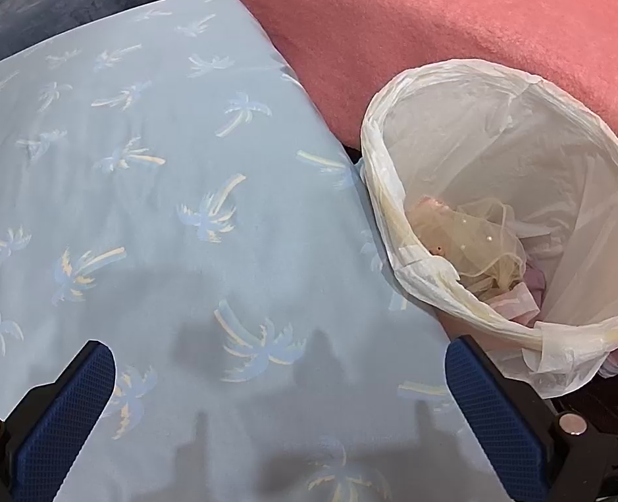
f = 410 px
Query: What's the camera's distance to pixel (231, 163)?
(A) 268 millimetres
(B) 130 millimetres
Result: (A)
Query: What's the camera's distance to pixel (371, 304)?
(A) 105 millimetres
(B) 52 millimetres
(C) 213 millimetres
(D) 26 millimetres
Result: (C)
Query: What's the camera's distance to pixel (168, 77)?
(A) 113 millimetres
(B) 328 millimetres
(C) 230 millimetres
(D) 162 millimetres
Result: (B)
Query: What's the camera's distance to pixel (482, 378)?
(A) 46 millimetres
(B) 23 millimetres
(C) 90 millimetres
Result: (C)
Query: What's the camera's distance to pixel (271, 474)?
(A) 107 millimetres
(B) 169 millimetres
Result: (B)
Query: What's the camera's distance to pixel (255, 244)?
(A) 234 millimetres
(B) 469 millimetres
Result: (A)
